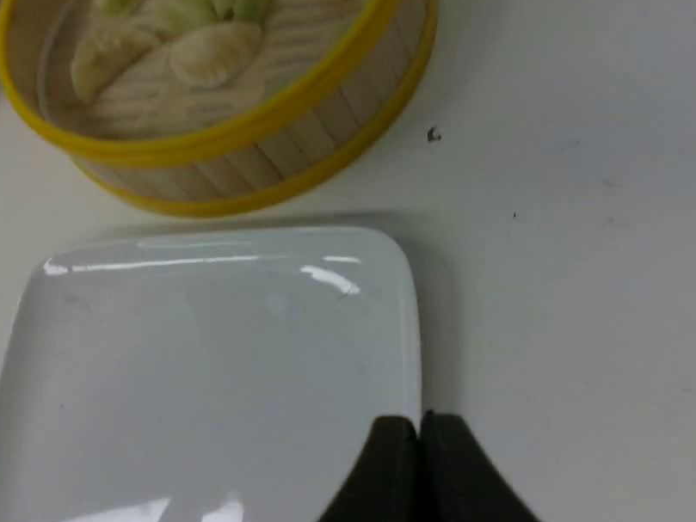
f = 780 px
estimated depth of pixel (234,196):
452 mm.
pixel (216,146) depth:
407 mm.
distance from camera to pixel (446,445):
102 mm.
